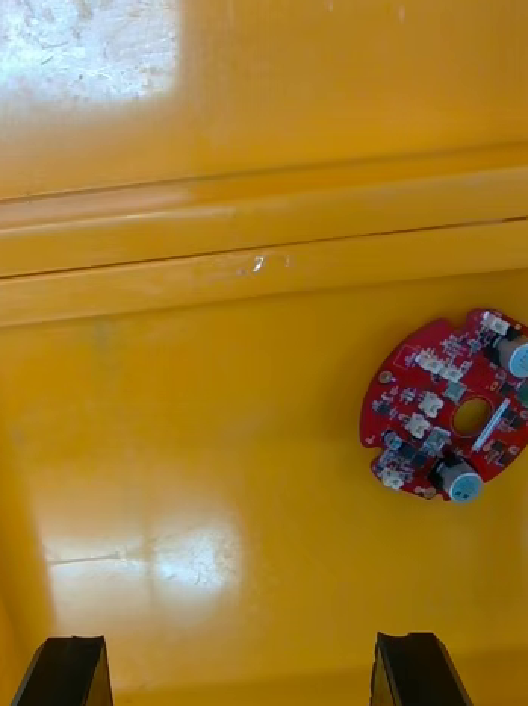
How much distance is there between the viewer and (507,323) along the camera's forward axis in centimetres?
24.9

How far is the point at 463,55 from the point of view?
0.23 m

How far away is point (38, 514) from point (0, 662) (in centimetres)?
8.3

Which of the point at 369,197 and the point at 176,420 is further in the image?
the point at 176,420

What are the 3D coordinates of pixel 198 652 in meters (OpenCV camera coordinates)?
(-0.035, 0.162, 0.314)

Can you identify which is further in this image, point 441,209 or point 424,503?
point 424,503

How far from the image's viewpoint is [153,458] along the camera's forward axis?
0.27 m

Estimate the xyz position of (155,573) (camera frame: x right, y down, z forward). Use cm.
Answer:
(-5.5, 11.2, 29.5)

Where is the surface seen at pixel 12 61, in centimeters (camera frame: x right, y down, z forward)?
(-9.3, -10.8, 22.0)

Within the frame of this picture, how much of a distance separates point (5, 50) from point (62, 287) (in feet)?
0.34

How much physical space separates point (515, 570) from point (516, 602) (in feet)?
0.07

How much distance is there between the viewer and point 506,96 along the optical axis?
236mm

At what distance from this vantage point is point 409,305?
258 mm

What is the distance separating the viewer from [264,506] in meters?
0.29

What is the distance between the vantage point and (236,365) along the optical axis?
0.26 metres

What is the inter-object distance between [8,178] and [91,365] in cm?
8.3

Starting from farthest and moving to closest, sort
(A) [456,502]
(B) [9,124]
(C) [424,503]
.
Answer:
(C) [424,503] → (A) [456,502] → (B) [9,124]

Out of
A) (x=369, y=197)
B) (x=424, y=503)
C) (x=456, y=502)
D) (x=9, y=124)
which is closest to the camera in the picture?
(x=369, y=197)

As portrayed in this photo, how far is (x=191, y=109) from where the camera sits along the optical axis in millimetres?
230

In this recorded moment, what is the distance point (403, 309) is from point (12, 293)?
0.16 m

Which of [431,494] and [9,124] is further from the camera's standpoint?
[431,494]

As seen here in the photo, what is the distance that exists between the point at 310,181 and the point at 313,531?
16.9cm

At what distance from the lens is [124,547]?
0.29 metres
